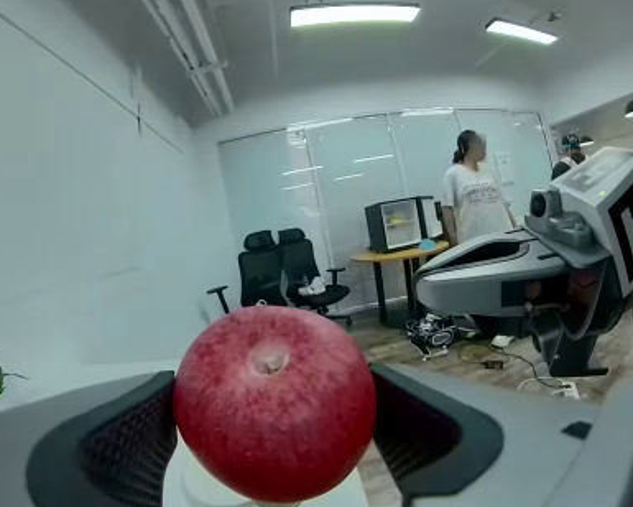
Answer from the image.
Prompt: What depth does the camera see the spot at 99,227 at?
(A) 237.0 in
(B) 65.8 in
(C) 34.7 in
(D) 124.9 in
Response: (C)

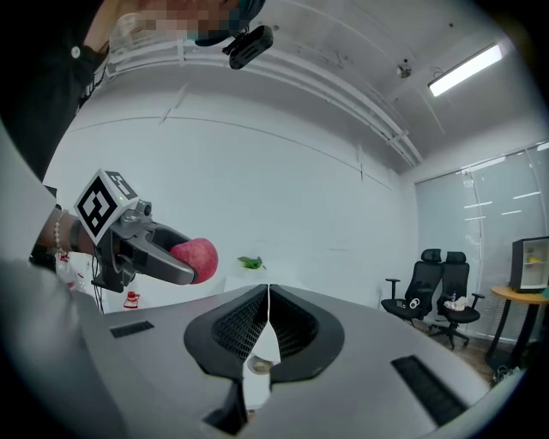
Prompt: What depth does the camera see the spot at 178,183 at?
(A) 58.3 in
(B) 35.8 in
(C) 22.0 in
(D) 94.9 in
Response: (B)

